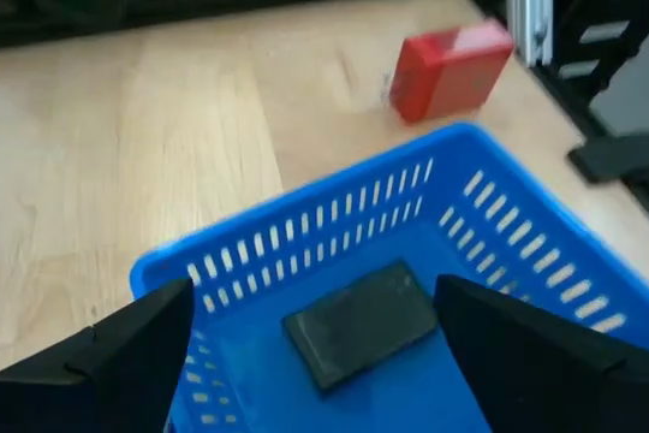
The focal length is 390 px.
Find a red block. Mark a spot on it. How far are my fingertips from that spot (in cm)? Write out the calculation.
Where the fingertips would meet: at (313, 288), depth ≈ 11.0 cm
Red block: at (448, 72), depth ≈ 21.7 cm
Forward = object depth − fingertip depth = 21.7 − 11.0 = 10.7 cm
Right of the fingertips ≈ 8.6 cm
Down from the fingertips ≈ -10.2 cm
Total distance = √(forward² + right² + down²) = √(10.7² + 8.6² + (-10.2)²) = 17.1 cm
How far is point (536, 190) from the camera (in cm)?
14.8
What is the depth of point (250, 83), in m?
0.269
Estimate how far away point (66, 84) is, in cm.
27.5
